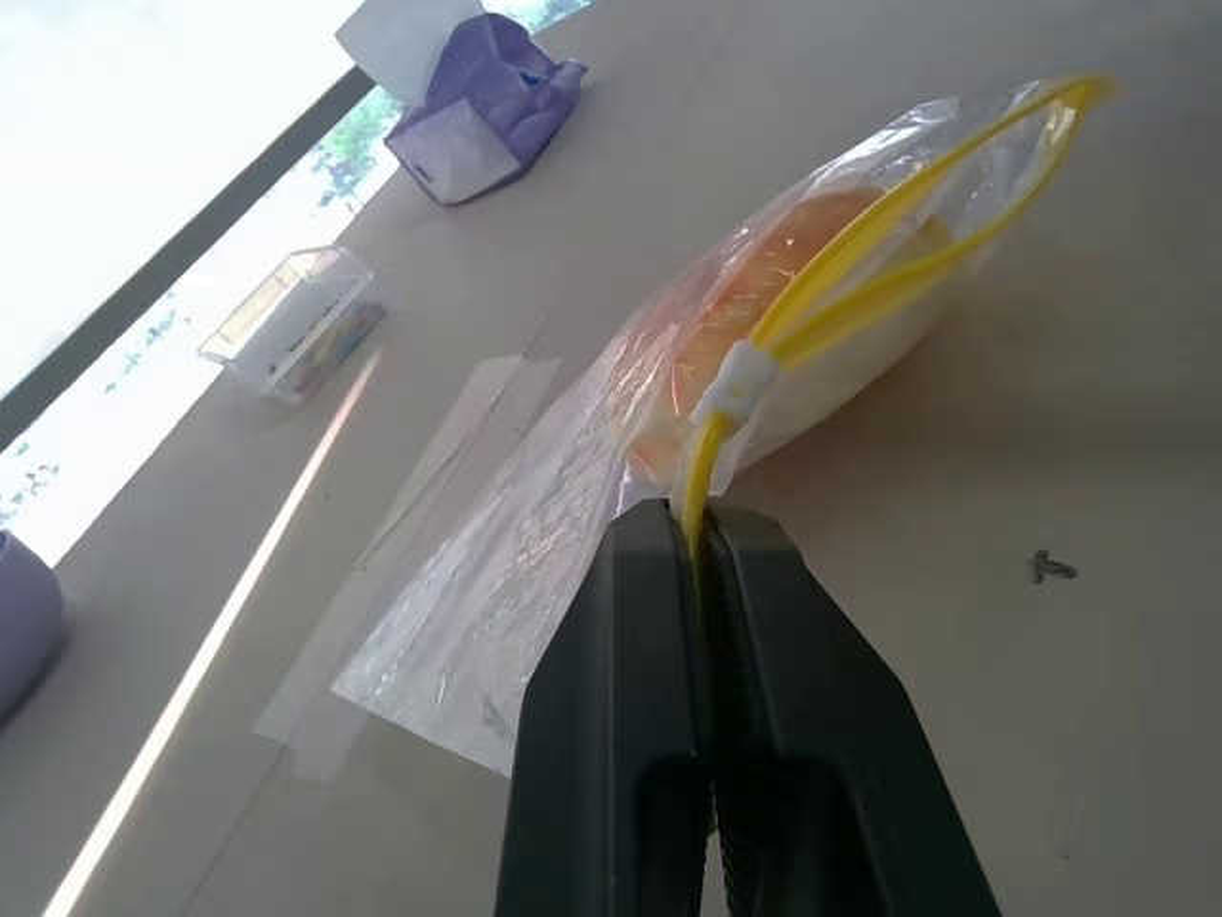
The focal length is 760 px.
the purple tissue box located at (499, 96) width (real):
8.2 cm
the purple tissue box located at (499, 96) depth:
47.2 cm
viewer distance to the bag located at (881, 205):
11.3 cm
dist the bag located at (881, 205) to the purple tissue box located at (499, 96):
42.3 cm
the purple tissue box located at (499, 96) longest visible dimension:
12.3 cm
